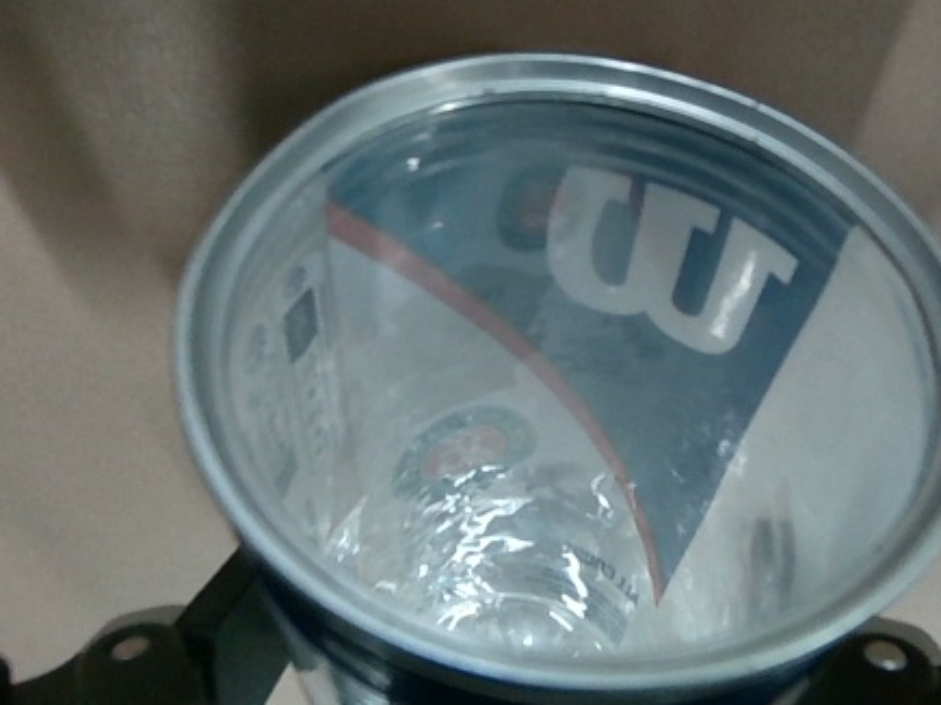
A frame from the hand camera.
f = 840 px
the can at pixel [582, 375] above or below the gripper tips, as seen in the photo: above
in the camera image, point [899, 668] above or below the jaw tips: below
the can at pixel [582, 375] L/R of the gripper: right
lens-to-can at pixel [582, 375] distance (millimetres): 152
